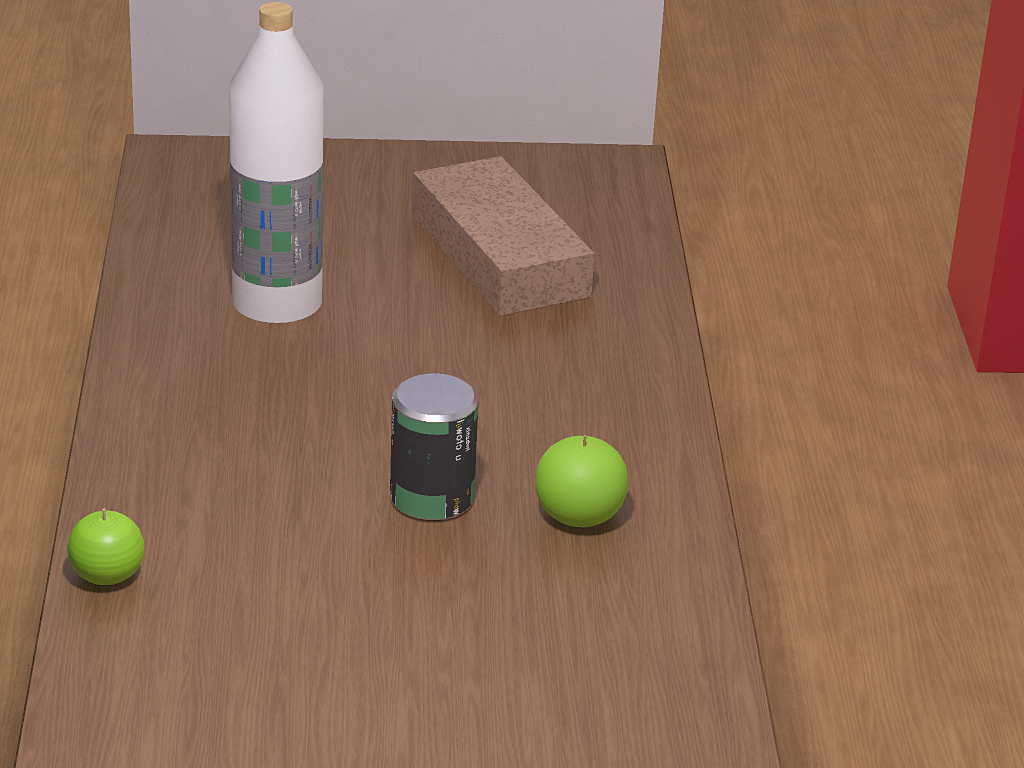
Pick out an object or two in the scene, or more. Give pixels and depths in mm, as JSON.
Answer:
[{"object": "box", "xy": [502, 235], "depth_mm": 2616}, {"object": "bottle", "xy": [276, 175], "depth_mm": 2470}]

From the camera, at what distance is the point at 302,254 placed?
2.527 m

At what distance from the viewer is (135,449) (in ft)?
7.763

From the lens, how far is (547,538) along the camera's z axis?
89.78 inches

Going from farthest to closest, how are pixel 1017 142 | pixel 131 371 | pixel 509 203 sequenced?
pixel 1017 142
pixel 509 203
pixel 131 371

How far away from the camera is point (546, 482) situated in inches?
89.13

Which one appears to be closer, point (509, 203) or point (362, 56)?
point (509, 203)

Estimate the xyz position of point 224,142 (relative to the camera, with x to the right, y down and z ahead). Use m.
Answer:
(-0.311, -0.262, 2.865)

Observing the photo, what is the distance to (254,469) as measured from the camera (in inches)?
92.45

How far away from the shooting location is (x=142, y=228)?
270.0 cm

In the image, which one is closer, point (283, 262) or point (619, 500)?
point (619, 500)

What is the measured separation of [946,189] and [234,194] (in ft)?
6.560

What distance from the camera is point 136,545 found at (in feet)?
7.145

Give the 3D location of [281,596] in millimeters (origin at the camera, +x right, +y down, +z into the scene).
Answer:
(-191, 176, 2195)

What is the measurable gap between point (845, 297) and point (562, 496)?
1772mm

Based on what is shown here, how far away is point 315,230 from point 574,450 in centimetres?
41.1

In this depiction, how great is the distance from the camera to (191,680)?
209.9 centimetres

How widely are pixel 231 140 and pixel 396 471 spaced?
1.310 ft
